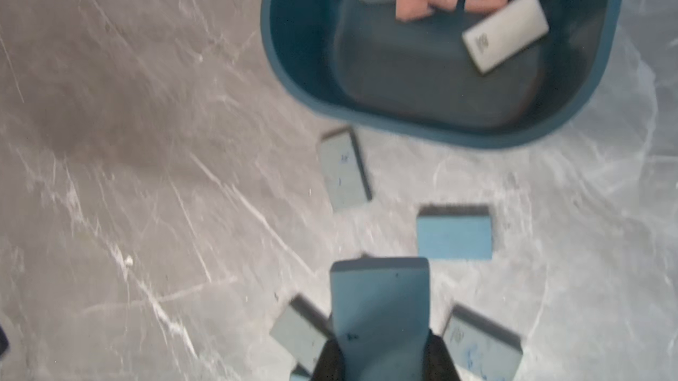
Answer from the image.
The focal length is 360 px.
What's the overall length of the blue eraser located at 450,235 in cm? 4.4
Tell me how far into the scene the blue eraser located at 450,235 sits, measured from the camera. Measure in cm. 21.8
